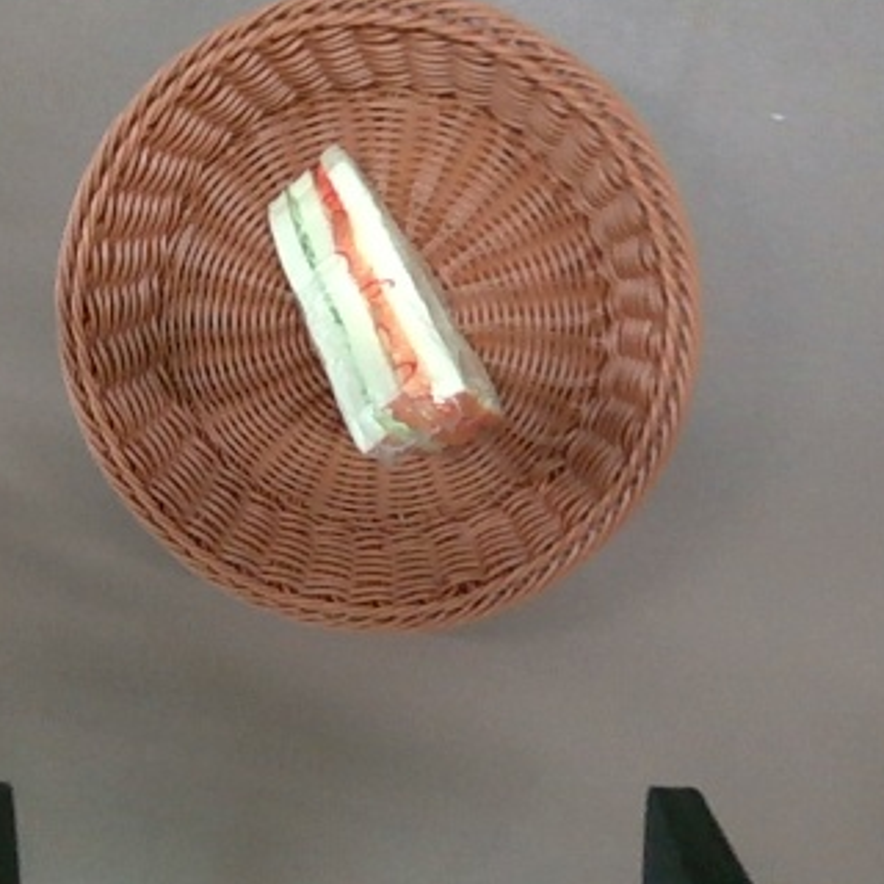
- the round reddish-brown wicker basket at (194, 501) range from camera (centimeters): 53.4
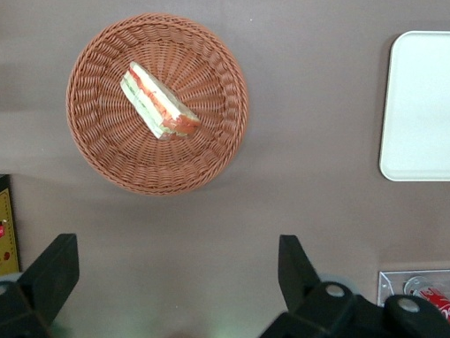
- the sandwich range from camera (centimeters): 50.0
